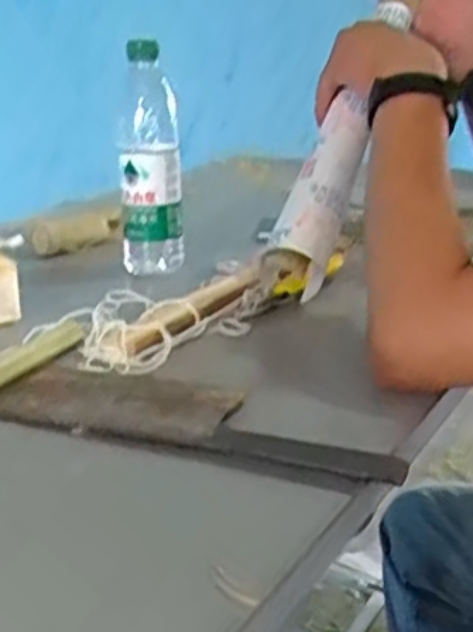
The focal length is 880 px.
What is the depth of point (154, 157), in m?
0.882
